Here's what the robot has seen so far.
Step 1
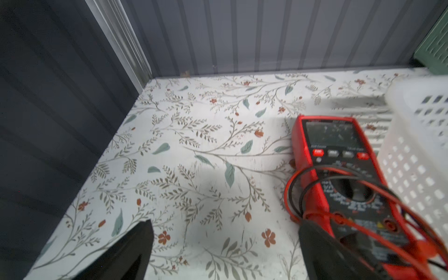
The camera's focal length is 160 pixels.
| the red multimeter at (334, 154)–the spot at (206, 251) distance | 18.1 cm |
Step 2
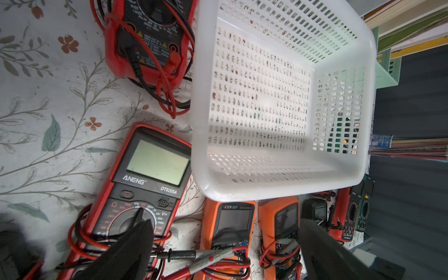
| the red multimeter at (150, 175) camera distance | 18.1 cm |
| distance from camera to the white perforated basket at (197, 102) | 12.9 cm |
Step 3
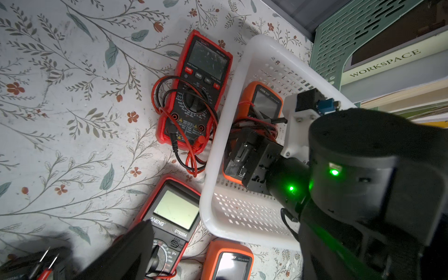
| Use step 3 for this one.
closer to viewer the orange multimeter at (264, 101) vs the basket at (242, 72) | The basket |
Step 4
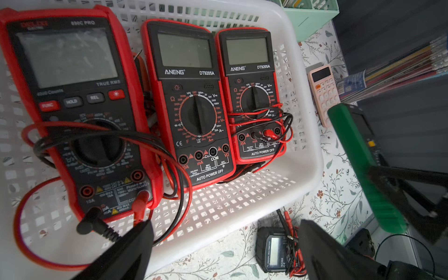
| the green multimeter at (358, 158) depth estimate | 21.2 cm |
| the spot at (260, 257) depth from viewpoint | 28.3 cm |
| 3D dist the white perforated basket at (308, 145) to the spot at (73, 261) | 30.3 cm |
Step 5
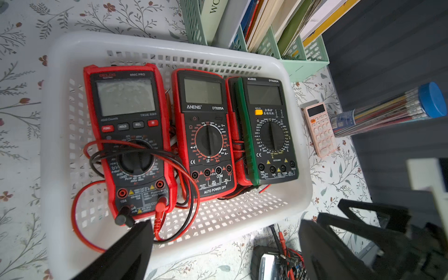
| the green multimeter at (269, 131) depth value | 25.2 cm |
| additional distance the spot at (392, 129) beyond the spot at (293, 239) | 11.0 cm |
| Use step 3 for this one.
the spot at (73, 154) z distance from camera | 21.3 cm |
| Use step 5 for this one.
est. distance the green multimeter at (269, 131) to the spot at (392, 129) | 49.1 cm |
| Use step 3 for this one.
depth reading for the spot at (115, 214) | 22.9 cm |
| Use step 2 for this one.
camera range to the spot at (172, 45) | 16.4 cm |
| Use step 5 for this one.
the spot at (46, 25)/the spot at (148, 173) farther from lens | The spot at (46, 25) |
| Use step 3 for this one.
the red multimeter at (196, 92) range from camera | 22.6 cm |
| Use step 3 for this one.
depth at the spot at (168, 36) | 27.2 cm |
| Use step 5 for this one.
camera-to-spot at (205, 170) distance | 22.9 cm |
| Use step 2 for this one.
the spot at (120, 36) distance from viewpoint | 13.0 cm |
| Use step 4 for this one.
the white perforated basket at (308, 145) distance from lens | 24.3 cm |
